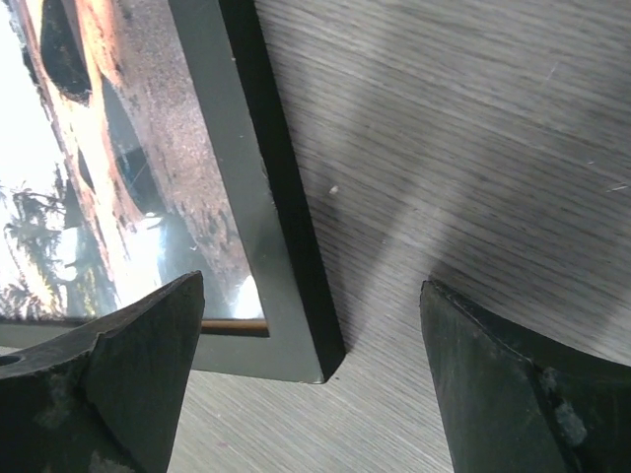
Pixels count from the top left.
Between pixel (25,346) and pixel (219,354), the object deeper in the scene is pixel (25,346).
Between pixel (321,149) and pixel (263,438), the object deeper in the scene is pixel (263,438).
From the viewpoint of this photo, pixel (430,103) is 5 in away.
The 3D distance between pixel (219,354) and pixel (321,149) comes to 4 in.
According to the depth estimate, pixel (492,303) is 6 in from the camera.
